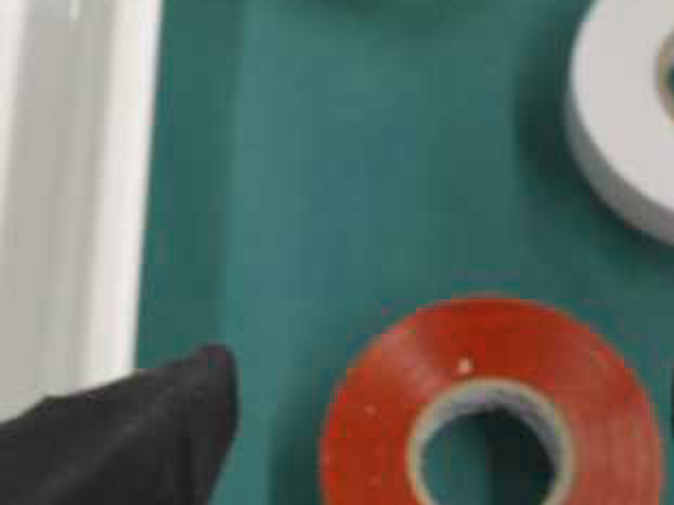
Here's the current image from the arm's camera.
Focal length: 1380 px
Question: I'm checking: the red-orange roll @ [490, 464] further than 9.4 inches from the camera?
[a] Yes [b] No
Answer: [a]

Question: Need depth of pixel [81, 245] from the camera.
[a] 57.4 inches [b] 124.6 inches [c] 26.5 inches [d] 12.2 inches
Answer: [d]

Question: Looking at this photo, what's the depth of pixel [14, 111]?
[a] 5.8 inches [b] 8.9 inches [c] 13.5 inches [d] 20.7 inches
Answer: [c]

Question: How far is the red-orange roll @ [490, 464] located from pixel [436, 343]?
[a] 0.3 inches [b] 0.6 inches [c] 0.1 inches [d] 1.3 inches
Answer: [d]

